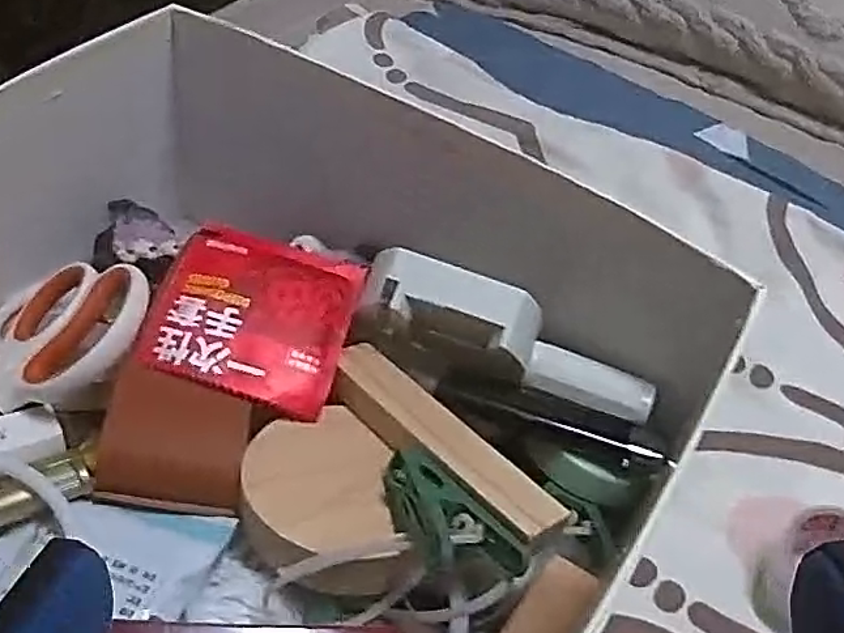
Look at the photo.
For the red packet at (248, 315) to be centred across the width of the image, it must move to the right.
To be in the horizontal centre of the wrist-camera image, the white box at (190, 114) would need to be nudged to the right.
